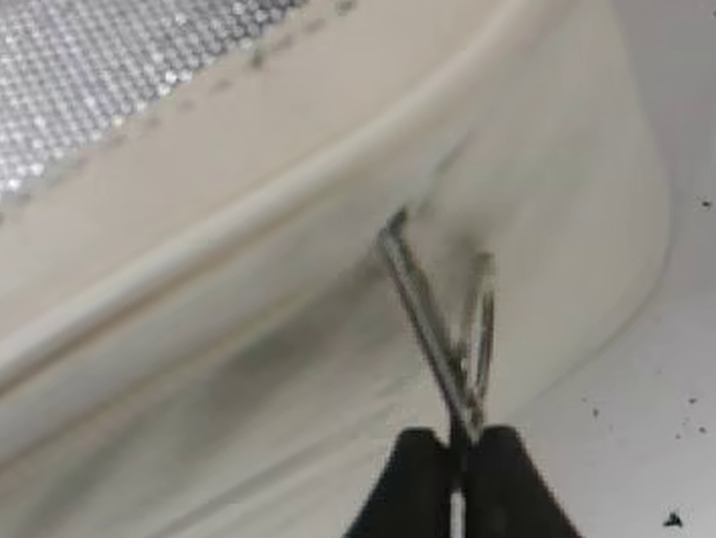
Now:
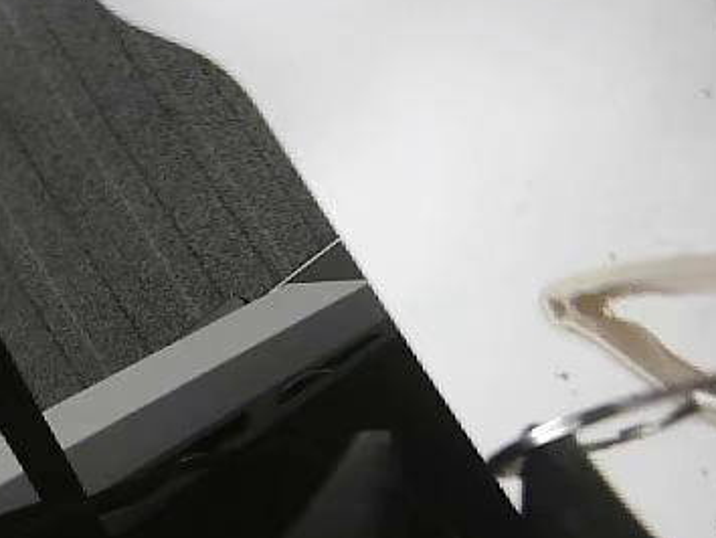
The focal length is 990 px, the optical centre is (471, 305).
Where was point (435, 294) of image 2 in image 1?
out of view
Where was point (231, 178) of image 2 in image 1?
hidden
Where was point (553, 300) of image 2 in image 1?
out of view
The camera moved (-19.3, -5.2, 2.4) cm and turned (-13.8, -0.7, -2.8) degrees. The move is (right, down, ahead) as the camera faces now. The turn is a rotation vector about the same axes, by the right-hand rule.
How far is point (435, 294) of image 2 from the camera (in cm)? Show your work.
In image 1: out of view, so can't triangulate
Estimated depth ≈ 24.9 cm
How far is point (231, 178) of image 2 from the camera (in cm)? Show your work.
In image 1: hidden, so can't triangulate
Estimated depth ≈ 111.6 cm
